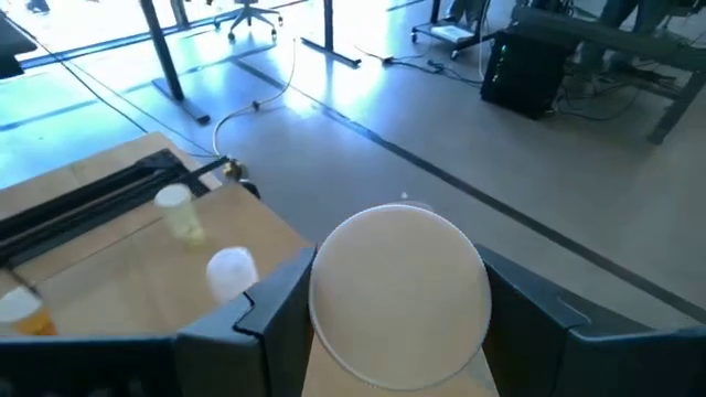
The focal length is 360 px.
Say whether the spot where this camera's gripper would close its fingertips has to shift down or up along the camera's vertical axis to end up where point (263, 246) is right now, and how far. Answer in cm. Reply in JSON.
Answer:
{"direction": "down", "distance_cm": 2.7}

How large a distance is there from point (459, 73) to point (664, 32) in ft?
4.435

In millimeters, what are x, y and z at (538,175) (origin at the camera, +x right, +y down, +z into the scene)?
(1045, -137, 2083)

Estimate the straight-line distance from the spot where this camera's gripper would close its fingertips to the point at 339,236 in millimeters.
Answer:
25

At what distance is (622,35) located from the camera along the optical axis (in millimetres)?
2232

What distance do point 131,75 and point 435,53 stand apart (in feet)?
8.483

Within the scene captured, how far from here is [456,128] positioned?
7.978 feet

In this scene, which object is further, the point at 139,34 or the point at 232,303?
the point at 139,34

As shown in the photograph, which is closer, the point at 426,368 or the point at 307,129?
the point at 426,368

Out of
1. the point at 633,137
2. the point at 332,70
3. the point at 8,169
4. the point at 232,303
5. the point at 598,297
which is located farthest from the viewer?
the point at 332,70

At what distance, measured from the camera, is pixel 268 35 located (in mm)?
3520

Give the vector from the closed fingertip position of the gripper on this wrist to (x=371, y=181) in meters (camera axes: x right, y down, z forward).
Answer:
(0.052, -0.119, 1.896)

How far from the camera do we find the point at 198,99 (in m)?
2.573

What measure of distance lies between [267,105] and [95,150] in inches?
42.73

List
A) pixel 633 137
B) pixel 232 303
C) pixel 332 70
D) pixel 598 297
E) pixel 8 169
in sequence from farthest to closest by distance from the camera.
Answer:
pixel 332 70, pixel 633 137, pixel 8 169, pixel 598 297, pixel 232 303

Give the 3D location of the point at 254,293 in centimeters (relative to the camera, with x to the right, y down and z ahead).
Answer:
(-2.2, 1.9, 7.3)

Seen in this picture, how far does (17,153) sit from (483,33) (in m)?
3.708

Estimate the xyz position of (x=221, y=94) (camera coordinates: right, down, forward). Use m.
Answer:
(-1.029, -0.779, 2.642)

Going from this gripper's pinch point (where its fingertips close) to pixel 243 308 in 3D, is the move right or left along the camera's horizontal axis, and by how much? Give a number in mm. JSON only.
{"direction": "left", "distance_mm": 33}

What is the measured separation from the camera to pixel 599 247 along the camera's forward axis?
1694mm

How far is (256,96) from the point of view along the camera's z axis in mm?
2653

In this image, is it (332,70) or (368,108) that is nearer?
(368,108)

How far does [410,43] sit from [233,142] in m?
2.155

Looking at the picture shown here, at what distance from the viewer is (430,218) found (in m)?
0.092

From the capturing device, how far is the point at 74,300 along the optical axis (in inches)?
11.56

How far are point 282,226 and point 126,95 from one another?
285.0 cm

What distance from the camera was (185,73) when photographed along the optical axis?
2.857 metres
